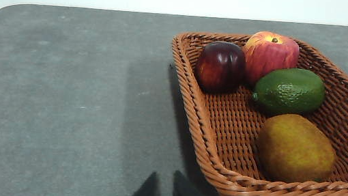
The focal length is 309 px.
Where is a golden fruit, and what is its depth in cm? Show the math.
Location: (296, 147)
Edge pixels: (257, 149), (332, 147)
Apparent size = sqrt((332 - 257)^2 + (149 - 147)^2) = 75 px
True size: about 6.3 cm
Depth = focal length * true size / apparent size = 309 * 6.3 / 75 = 26.0 cm
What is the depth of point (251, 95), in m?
0.36
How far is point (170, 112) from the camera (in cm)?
37.0
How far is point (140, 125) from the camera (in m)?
0.34
